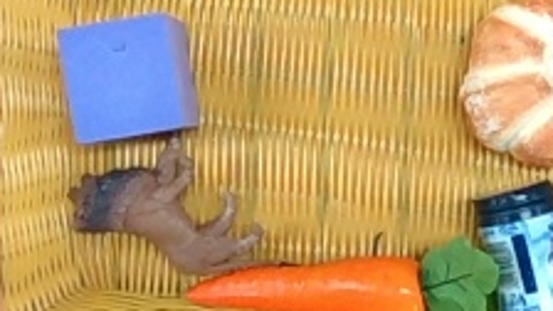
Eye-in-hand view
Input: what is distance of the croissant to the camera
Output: 52.3 cm.
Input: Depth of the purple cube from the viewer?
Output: 50.0 cm.
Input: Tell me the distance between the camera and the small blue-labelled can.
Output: 53.5 cm.
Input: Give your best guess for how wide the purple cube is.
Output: 6.4 cm.
